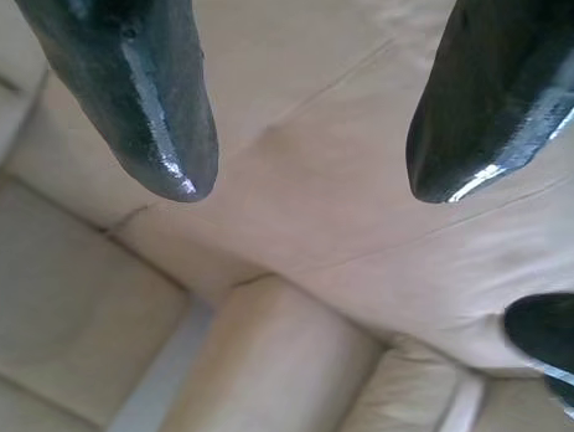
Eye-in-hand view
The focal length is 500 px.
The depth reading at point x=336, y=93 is 24 inches.
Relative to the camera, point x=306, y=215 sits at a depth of 35 inches.
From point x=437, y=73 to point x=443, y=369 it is 43 inches.
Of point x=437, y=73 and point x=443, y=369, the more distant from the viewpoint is point x=443, y=369.
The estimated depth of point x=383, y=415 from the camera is 38 inches.
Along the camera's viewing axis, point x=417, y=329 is 39 inches out.
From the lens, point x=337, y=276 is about 38 inches away.
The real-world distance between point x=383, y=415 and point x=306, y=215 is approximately 16 inches.
